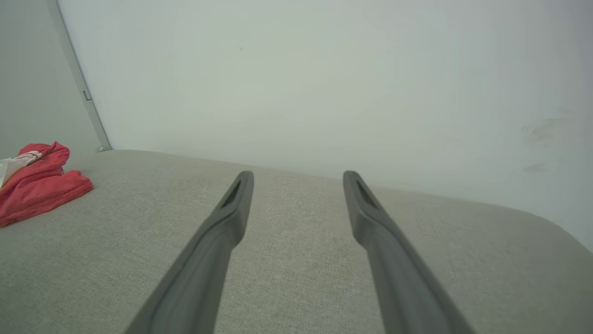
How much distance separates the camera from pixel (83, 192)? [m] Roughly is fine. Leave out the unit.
0.41
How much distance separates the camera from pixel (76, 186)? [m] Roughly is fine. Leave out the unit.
0.39
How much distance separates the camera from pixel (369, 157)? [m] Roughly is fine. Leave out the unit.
0.61
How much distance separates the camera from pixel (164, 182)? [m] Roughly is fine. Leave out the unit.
0.45
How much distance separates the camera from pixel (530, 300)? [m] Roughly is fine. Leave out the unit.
0.24
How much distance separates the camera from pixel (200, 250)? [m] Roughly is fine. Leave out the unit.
0.07
